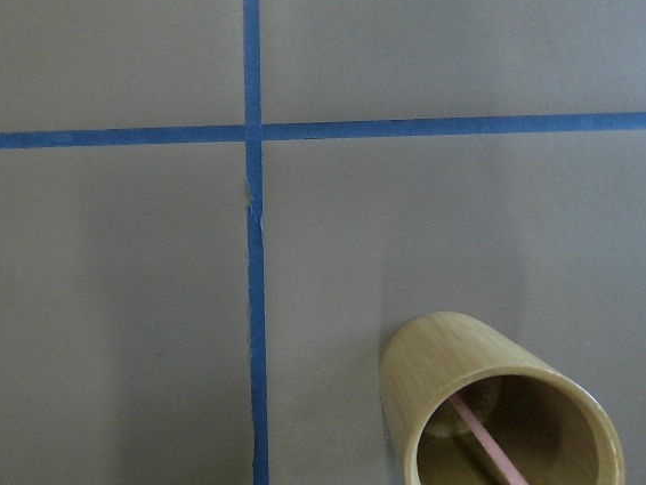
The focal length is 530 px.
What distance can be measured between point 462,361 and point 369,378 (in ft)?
0.394

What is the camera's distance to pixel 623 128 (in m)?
0.325

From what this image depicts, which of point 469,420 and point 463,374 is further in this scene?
point 469,420

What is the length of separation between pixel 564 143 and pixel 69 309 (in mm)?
326

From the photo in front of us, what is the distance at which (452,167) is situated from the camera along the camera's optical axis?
327 mm

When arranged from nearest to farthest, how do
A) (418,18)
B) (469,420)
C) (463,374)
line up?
(463,374)
(469,420)
(418,18)

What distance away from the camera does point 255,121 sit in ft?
1.074

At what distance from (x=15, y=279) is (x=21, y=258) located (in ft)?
0.045

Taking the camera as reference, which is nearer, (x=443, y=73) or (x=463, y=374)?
(x=463, y=374)

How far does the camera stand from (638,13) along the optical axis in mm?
322

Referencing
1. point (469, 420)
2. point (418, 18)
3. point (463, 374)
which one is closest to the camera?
point (463, 374)

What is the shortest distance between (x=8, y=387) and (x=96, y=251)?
107mm

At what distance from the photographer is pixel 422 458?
299mm

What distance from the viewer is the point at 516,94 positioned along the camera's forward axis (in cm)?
32.5

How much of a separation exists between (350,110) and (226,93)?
0.256ft

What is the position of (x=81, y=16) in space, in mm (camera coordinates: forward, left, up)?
(326, 151, 141)

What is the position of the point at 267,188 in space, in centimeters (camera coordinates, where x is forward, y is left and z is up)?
(32.9, 3.5, 3.4)

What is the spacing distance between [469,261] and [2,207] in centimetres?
29.7

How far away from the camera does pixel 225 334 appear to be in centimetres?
33.3

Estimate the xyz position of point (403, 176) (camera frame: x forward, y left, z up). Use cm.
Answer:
(32.8, -5.0, 4.1)

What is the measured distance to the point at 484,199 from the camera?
32.7cm

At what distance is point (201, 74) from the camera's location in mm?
327
